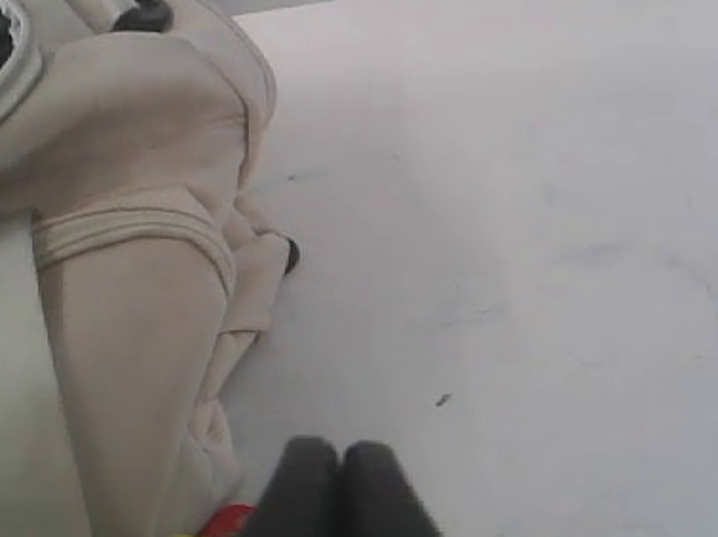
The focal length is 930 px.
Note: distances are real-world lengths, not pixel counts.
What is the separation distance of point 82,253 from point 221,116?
0.067 m

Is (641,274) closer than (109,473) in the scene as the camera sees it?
No

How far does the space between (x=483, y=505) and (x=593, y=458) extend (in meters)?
0.042

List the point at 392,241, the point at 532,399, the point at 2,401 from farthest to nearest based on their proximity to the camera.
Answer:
1. the point at 392,241
2. the point at 532,399
3. the point at 2,401

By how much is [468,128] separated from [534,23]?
14.0 centimetres

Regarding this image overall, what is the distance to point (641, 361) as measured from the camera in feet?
1.176

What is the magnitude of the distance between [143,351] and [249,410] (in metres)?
0.110

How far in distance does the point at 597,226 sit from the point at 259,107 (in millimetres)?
182

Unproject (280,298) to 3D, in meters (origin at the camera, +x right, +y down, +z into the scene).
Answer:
(-0.036, 0.014, 0.430)

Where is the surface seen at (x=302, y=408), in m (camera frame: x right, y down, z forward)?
(-0.022, 0.056, 0.370)

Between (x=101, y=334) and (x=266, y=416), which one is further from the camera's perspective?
(x=266, y=416)

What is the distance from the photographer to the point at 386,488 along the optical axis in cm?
10.2

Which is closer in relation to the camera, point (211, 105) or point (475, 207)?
point (211, 105)

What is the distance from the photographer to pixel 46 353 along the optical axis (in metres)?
0.258

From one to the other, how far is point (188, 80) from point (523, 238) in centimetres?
19.5

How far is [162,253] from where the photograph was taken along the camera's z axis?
0.909ft

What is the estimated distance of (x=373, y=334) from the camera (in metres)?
0.400

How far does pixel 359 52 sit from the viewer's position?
64.4 cm

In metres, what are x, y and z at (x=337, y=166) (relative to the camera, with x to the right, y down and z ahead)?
(-0.012, -0.057, 0.522)

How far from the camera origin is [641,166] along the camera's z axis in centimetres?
46.6

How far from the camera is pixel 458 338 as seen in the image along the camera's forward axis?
387mm

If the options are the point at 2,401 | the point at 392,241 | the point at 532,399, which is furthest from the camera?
the point at 392,241

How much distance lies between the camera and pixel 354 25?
685 mm
